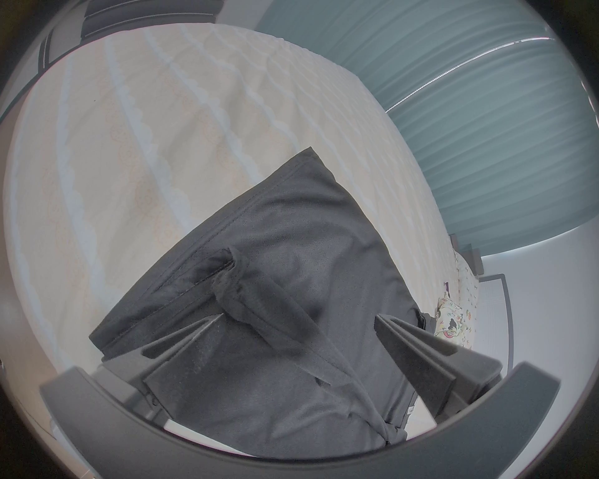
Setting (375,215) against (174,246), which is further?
(375,215)

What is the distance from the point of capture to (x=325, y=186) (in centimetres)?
18.2

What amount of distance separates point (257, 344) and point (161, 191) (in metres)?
0.135

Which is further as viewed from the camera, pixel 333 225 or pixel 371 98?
pixel 371 98

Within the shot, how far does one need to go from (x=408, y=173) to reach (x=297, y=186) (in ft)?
2.012

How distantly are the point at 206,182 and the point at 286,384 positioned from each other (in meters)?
0.178

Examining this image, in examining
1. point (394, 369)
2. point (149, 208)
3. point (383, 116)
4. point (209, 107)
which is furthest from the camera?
point (383, 116)

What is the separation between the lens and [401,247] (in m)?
0.308

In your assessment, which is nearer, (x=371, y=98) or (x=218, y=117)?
(x=218, y=117)

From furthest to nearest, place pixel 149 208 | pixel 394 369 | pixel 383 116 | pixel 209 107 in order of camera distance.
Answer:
pixel 383 116
pixel 394 369
pixel 209 107
pixel 149 208

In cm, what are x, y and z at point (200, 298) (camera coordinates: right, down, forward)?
(-6.4, 3.8, 9.3)

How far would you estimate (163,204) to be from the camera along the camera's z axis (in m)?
0.097

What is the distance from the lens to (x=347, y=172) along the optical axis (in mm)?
245

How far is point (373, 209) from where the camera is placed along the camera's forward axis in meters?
0.267

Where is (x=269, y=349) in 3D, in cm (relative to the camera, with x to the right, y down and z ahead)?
(-2.2, 8.3, 10.9)

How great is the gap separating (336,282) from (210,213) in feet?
0.447

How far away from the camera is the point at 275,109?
0.187m

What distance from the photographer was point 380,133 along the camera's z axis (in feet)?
1.533

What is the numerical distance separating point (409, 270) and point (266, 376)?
342 millimetres

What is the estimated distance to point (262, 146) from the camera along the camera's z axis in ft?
0.527

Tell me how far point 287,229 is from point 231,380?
5.00 inches

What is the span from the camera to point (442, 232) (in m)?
0.801

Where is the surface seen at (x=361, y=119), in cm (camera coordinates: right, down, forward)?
(18.3, -35.2, 38.8)
